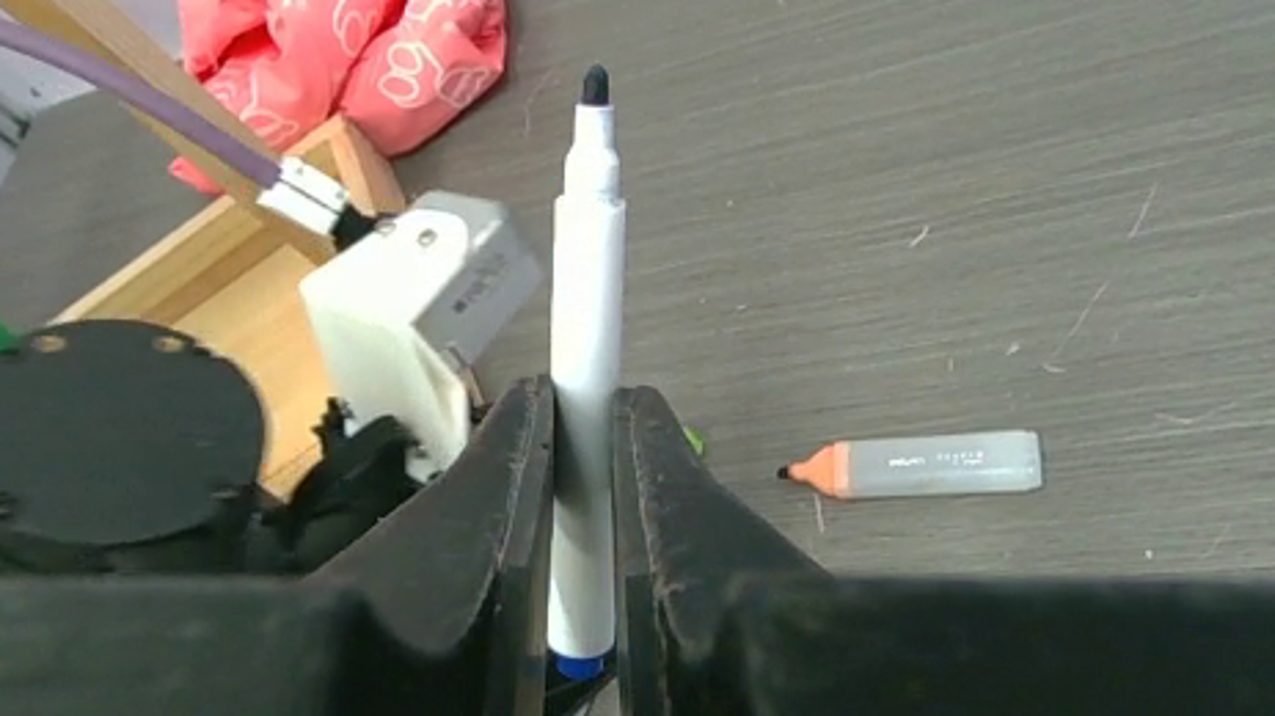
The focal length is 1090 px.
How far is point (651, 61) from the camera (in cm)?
63.5
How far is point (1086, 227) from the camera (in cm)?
45.7
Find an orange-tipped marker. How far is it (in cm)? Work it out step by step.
Location: (948, 464)
Edge pixels: (780, 472), (1039, 460)
Size in the image = √((1039 - 780)² + (472 - 460)²) = 259 px
True size ≈ 10.1 cm
Distance = focal length × true size / size in the image = 1090 × 10.1 / 259 = 42.5 cm
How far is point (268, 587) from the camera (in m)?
0.034
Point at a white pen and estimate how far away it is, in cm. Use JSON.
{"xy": [593, 210], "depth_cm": 13.8}
